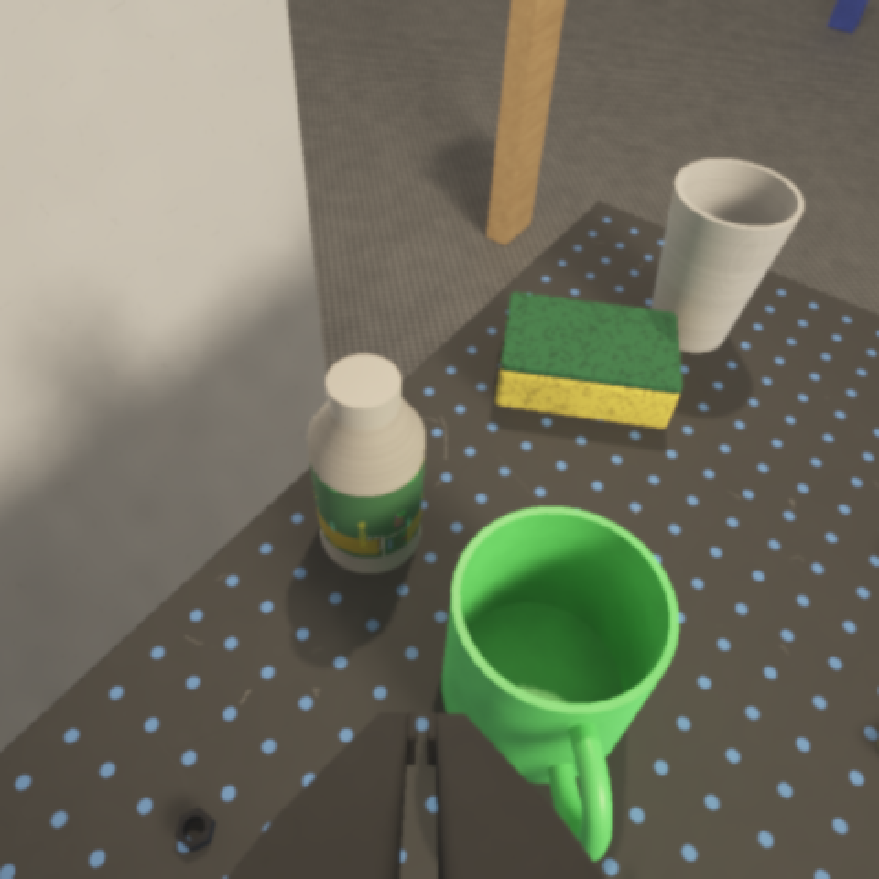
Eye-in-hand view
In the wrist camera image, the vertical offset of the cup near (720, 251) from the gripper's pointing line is 166 mm up.
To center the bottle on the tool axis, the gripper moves 24 mm to the left and 50 mm up.
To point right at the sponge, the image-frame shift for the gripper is up.
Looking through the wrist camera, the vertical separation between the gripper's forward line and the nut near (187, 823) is 88 mm down.
